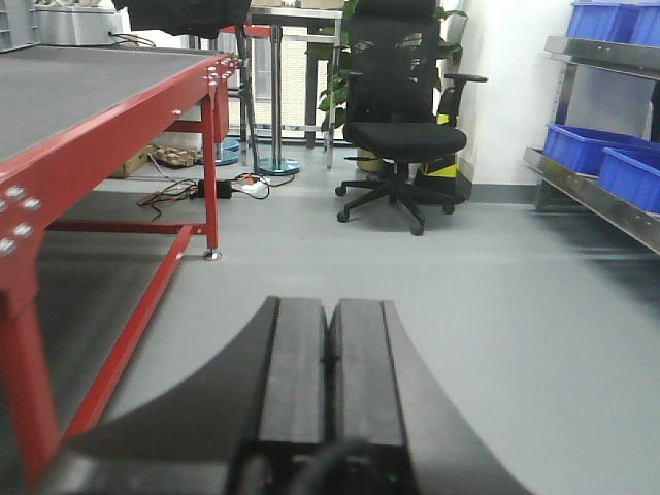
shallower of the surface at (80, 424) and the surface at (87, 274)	the surface at (80, 424)
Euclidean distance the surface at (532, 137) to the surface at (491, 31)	0.61 m
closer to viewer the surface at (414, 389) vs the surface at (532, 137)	the surface at (414, 389)
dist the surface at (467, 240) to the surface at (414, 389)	2.40 m
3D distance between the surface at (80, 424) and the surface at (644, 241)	1.84 m
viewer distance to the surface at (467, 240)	2.39 m
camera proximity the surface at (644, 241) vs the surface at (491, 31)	the surface at (644, 241)
